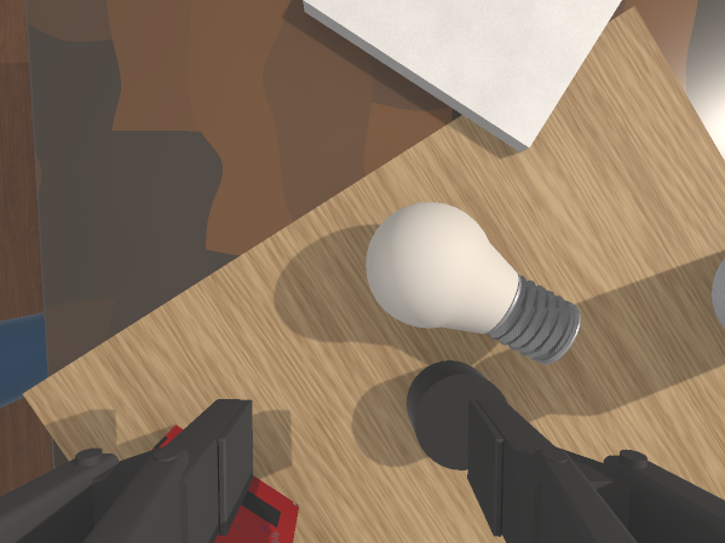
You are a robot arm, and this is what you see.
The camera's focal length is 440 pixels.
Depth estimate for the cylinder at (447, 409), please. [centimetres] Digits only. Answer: 16.4
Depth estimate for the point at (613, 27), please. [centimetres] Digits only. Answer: 18.2
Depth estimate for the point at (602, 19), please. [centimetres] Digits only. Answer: 17.3
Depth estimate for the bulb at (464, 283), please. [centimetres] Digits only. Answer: 14.0
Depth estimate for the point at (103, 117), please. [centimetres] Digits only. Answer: 17.4
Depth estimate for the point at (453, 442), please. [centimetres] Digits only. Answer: 16.4
